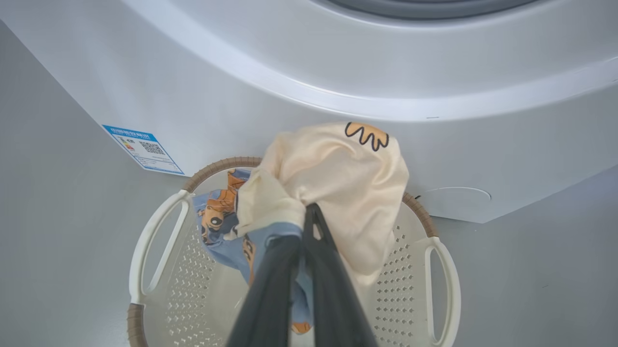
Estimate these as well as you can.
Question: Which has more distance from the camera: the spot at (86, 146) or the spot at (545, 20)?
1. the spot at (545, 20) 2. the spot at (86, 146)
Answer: 2. the spot at (86, 146)

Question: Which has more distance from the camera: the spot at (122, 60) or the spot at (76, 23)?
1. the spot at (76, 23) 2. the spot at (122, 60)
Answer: 2. the spot at (122, 60)

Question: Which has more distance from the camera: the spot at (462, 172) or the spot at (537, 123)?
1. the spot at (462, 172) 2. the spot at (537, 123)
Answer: 1. the spot at (462, 172)

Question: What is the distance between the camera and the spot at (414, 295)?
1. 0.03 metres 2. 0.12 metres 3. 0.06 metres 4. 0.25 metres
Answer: 4. 0.25 metres

